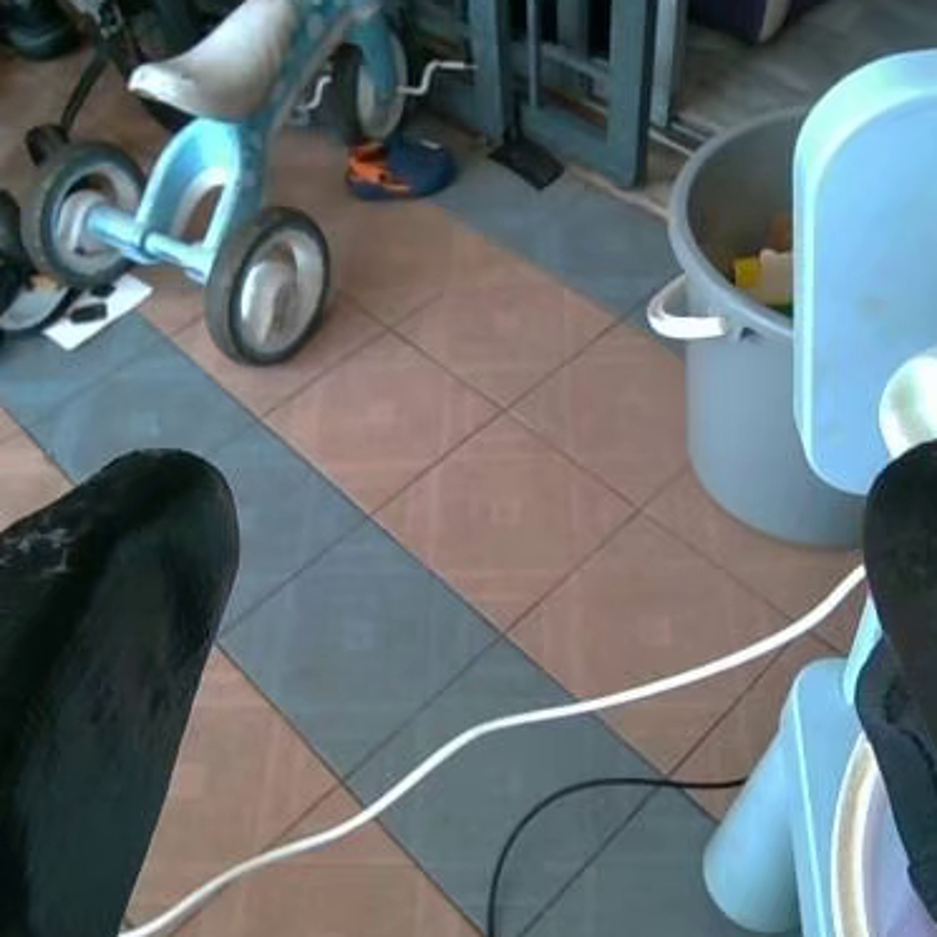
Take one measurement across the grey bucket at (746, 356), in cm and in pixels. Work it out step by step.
Physical size ~ 36.4 cm
Edge pixels: (715, 139), (773, 535)
Apparent size = sqrt((773 - 715)**2 + (535 - 139)**2) = 400 px
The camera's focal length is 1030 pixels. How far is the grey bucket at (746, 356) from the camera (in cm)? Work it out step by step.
Distance = focal length * physical size / apparent size = 1030 * 36.4 / 400 = 93.7 cm
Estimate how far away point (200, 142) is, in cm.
113.3
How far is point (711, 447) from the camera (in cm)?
94.8
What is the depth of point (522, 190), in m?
1.312
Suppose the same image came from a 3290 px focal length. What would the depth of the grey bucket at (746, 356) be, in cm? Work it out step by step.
Distance = focal length * physical size / apparent size = 3290 * 36.4 / 400 = 299.4 cm
